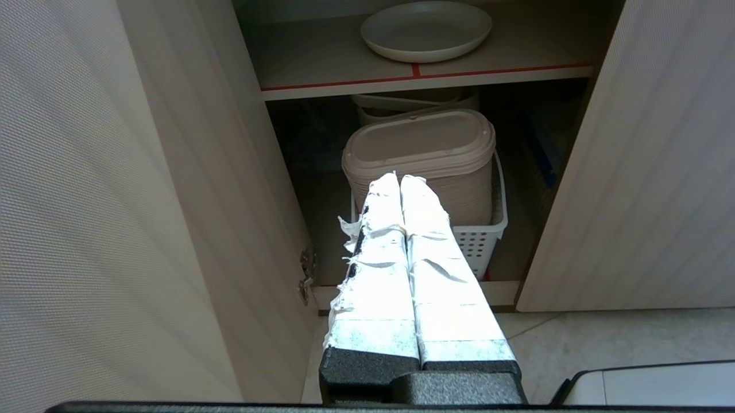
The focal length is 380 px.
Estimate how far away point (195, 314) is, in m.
0.357
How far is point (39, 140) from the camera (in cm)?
21.7
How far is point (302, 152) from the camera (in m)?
1.109
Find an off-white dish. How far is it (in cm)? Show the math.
Position in the image: (426, 30)
Edge pixels: (361, 36), (491, 28)
Span in the image = sqrt((491 - 361)^2 + (36 - 28)^2) = 130 px
Physical span: about 19.8 cm
Distance = focal length * physical span / span in the image = 380 * 19.8 / 130 = 57.9 cm
